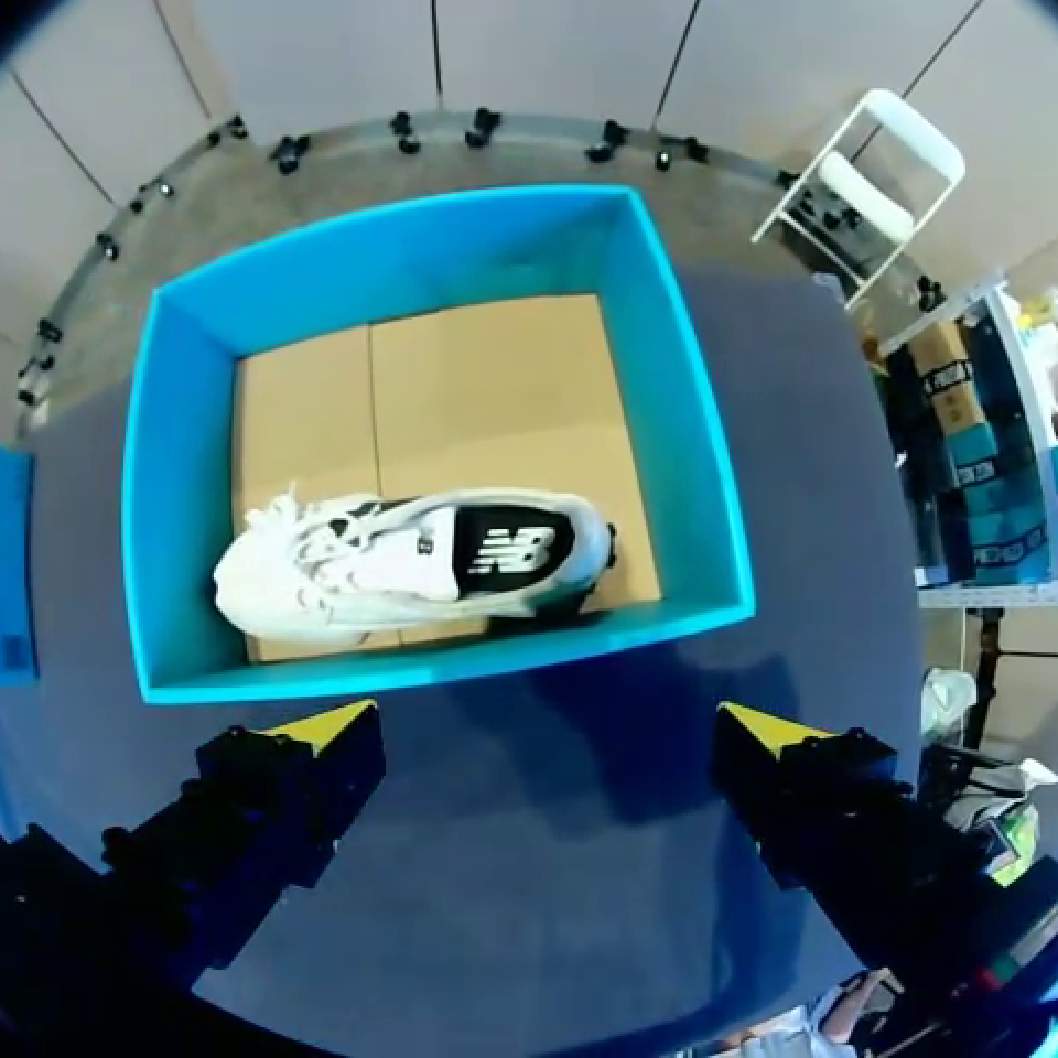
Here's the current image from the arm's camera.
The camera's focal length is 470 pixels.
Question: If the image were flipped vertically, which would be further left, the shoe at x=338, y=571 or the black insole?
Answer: the shoe

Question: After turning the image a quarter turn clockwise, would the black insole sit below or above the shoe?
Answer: below

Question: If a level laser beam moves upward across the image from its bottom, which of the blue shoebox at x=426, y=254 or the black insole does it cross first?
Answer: the black insole

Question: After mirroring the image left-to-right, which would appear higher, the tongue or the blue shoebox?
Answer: the blue shoebox

